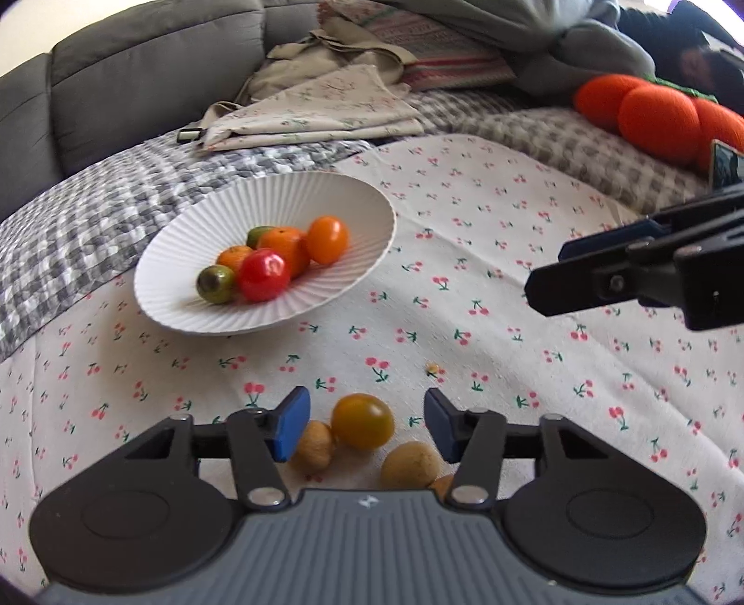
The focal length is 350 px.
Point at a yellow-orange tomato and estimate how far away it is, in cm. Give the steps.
Pixel: (326, 234)
Opposite edges: (306, 240), (348, 240)
Size in pixels = 348 - 306 = 42 px
Actual size ≈ 3.0 cm
Depth = focal length × actual size / size in pixels = 350 × 3.0 / 42 = 25.0 cm
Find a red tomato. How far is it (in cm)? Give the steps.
Pixel: (264, 276)
Opposite edges: (241, 291), (283, 260)
Size in pixels = √((283 - 241)² + (291 - 260)²) = 52 px
Actual size ≈ 3.4 cm
Depth = focal length × actual size / size in pixels = 350 × 3.4 / 52 = 22.9 cm
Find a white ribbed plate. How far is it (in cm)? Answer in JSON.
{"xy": [288, 200], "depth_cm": 31.7}
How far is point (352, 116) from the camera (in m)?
0.446
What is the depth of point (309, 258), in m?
0.251
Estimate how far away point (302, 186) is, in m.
0.319
